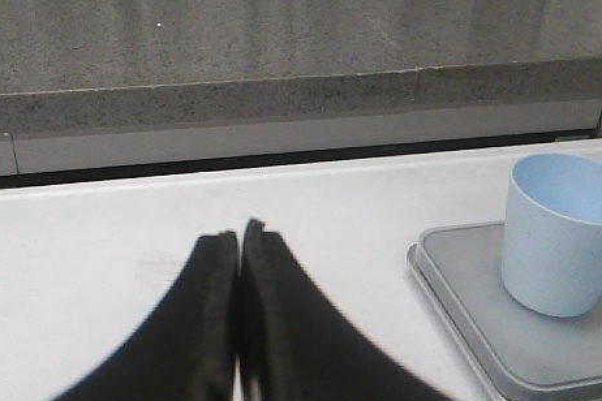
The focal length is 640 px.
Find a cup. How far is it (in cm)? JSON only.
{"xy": [557, 240], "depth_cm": 36.2}
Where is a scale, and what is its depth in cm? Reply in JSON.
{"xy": [568, 383], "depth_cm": 35.8}
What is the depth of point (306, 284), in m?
0.10
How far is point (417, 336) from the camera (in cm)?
43.6
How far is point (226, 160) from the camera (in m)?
0.62
